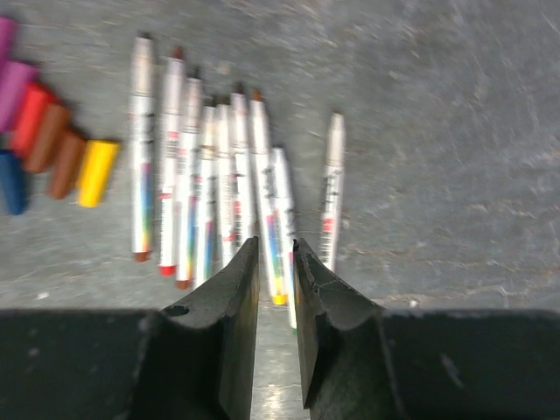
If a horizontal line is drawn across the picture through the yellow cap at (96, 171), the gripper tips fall below it.
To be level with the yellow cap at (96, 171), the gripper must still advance 6 cm.
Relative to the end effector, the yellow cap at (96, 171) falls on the left.
